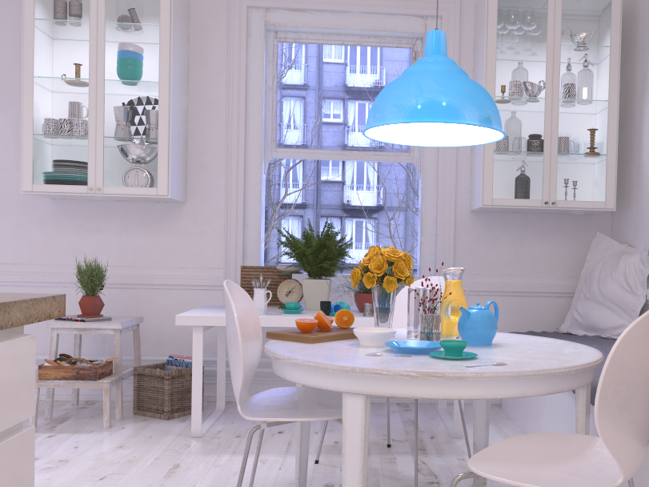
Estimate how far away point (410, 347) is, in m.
2.267
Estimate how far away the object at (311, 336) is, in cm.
260.6
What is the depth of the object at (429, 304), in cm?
245.5
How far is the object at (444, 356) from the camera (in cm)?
216.0
